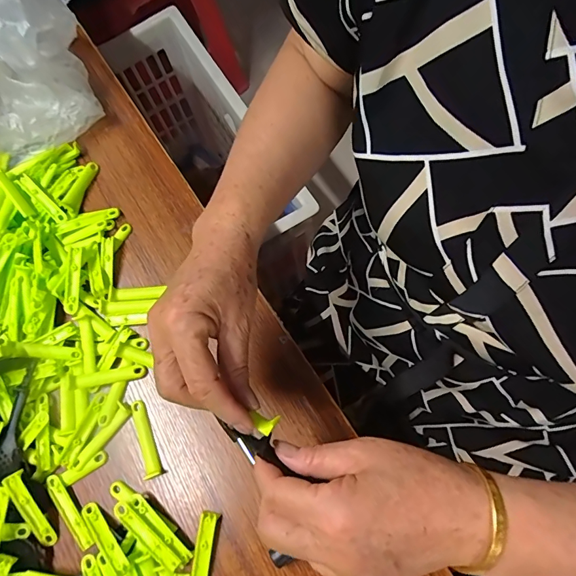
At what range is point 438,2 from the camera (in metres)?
0.204

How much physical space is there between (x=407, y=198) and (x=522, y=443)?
0.346 meters

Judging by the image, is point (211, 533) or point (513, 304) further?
point (211, 533)

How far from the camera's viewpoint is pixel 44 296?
1.388ft

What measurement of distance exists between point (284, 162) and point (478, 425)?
0.365 m

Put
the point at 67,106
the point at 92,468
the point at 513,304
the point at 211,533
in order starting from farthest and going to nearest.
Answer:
1. the point at 67,106
2. the point at 92,468
3. the point at 211,533
4. the point at 513,304

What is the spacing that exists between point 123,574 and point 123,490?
0.223 feet

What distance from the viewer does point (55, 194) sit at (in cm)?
48.4

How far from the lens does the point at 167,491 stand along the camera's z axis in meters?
0.375

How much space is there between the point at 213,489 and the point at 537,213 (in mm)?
338

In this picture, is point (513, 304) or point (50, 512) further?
point (50, 512)

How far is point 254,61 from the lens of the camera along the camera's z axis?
4.776 feet

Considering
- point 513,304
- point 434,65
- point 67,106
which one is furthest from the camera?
point 67,106

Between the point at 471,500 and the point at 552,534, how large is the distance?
0.142 ft

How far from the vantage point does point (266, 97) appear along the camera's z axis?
14.35 inches

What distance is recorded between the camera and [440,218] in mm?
248

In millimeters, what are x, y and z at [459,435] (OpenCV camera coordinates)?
(198, 172, 479)

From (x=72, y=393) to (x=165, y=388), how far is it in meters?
0.191

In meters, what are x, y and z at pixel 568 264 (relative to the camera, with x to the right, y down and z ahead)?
(0.141, -0.012, 0.213)

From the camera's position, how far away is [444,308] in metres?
0.344

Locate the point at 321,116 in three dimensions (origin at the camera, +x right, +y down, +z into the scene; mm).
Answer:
(27, -146, 355)

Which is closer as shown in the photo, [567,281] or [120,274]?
[567,281]

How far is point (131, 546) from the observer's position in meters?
0.355
